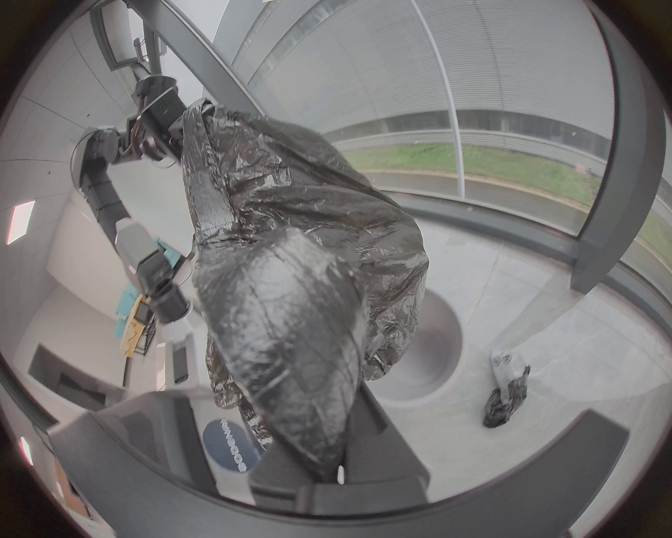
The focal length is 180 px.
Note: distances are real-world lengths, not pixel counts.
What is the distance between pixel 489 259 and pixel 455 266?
4.85 inches

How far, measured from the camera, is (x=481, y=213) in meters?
0.54

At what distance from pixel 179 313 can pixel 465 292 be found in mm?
767

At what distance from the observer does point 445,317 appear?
1.016ft

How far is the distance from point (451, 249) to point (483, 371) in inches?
16.03

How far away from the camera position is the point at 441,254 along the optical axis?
0.59m

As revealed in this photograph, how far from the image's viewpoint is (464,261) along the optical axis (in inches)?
21.02

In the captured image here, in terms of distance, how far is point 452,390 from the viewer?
372 millimetres

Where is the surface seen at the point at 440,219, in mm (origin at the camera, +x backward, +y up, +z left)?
(-648, 199, -413)

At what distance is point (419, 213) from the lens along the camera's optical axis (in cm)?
70.3

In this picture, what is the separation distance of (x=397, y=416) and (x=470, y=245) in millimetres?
594

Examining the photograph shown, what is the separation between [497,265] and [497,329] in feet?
0.69

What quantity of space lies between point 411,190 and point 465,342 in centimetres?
69.2

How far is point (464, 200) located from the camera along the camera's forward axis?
23.00 inches

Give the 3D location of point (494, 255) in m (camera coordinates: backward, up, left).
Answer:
(-0.488, 0.048, -0.528)

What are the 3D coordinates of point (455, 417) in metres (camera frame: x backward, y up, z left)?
(-0.329, -0.377, -0.304)

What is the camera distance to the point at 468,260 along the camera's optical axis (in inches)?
20.79

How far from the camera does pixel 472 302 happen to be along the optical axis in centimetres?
46.0
